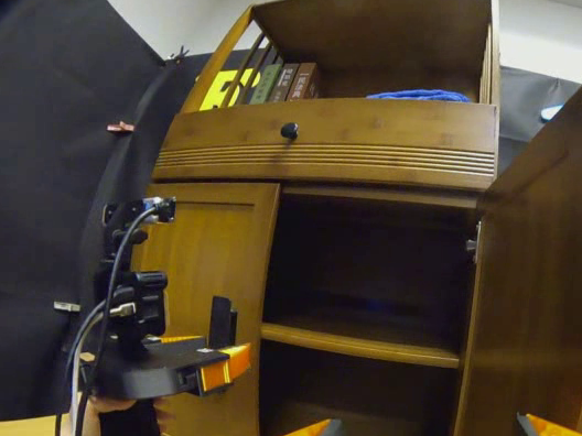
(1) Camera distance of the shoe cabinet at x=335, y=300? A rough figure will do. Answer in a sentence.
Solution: From the viewpoint of this photo, the shoe cabinet at x=335, y=300 is 76 centimetres away.
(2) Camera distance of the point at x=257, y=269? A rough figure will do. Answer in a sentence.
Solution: From the viewpoint of this photo, the point at x=257, y=269 is 48 centimetres away.
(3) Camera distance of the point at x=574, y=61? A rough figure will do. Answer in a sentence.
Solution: From the viewpoint of this photo, the point at x=574, y=61 is 104 centimetres away.
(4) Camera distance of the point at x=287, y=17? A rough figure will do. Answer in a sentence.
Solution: From the viewpoint of this photo, the point at x=287, y=17 is 82 centimetres away.
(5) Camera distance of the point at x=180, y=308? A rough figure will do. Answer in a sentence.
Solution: From the viewpoint of this photo, the point at x=180, y=308 is 52 centimetres away.
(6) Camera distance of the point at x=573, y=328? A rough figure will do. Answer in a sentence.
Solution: From the viewpoint of this photo, the point at x=573, y=328 is 11 centimetres away.
